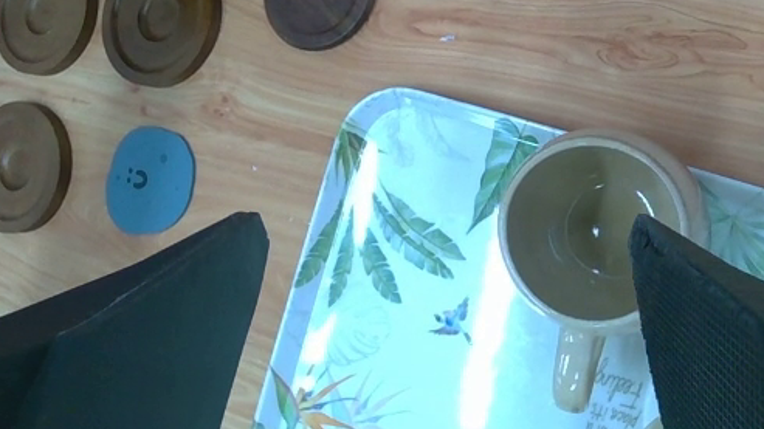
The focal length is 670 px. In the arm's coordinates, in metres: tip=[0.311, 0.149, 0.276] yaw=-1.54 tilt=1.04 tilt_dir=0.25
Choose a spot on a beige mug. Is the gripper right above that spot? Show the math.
Beige mug: pixel (602, 178)
Spot straight below the gripper: (593, 226)
Gap right in the image ≈ 0.007 m
Gap up in the image ≈ 0.023 m
Image right, in the arm's axes = (cos(yaw), sin(yaw)) = (cos(-1.54), sin(-1.54)) = (0.031, -1.000)
Image up, in the arm's axes = (-sin(yaw), cos(yaw)) = (1.000, 0.031)
Move = gap right × image right + gap up × image up = 0.007 × (0.031, -1.000) + 0.023 × (1.000, 0.031) = (0.023, -0.006) m
New position = tip + move = (0.311, 0.149) + (0.023, -0.006) = (0.334, 0.143) m
Distance to move = √(0.023² + (-0.006)²) = 0.024 m
Lined up (within 0.02 m)? 0.024 ≥ 0.02, so no
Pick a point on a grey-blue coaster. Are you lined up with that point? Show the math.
Grey-blue coaster: pixel (151, 175)
Spot straight below the gripper: (593, 226)
Gap right in the image ≈ -0.344 m
Gap up in the image ≈ 0.038 m
Image right, in the arm's axes = (cos(yaw), sin(yaw)) = (cos(-1.54), sin(-1.54)) = (0.031, -1.000)
Image up, in the arm's axes = (-sin(yaw), cos(yaw)) = (1.000, 0.031)
Move = gap right × image right + gap up × image up = -0.344 × (0.031, -1.000) + 0.038 × (1.000, 0.031) = (0.027, 0.345) m
New position = tip + move = (0.311, 0.149) + (0.027, 0.345) = (0.338, 0.494) m
Distance to move = √(0.027² + 0.345²) = 0.346 m
Lined up (within 0.02 m)? 0.346 ≥ 0.02, so no
